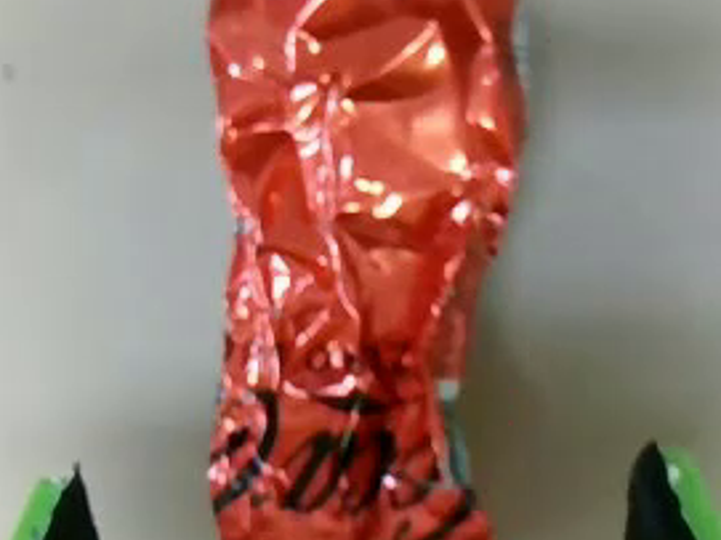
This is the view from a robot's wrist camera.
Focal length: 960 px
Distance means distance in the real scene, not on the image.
**Question:** Any idea how far the spot at pixel <65, 299> is from the spot at pixel <541, 530>?
**Answer:** about 11.0 cm

**Question:** Tell me the distance from the viewpoint to the crushed red soda can at <363, 296>.
**Answer:** about 15.1 cm

**Question:** Is the spot at pixel <389, 424> set back farther from the camera than the spot at pixel <65, 299>? Yes or no?
**Answer:** no

**Question:** What's the range from the camera to the spot at pixel <541, 530>?
**Answer:** about 18.9 cm

**Question:** distance camera the spot at pixel <152, 89>
**Answer:** about 19.6 cm

**Question:** What distance is the spot at pixel <570, 528> from the camera at?
**Answer:** about 18.8 cm

**Question:** Say the depth of the spot at pixel <509, 62>.
**Answer:** about 15.2 cm

**Question:** In this picture, how far from the camera is the spot at pixel <639, 222>?
**Answer:** about 18.3 cm

